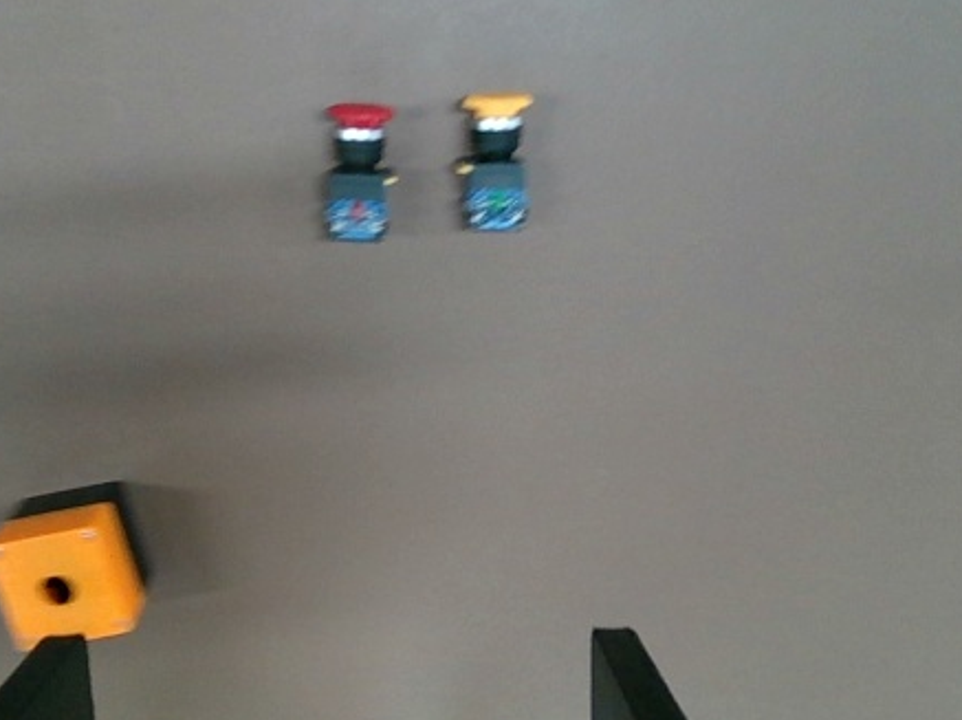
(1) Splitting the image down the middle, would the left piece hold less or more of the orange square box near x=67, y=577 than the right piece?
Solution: more
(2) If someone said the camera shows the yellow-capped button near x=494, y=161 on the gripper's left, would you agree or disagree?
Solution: disagree
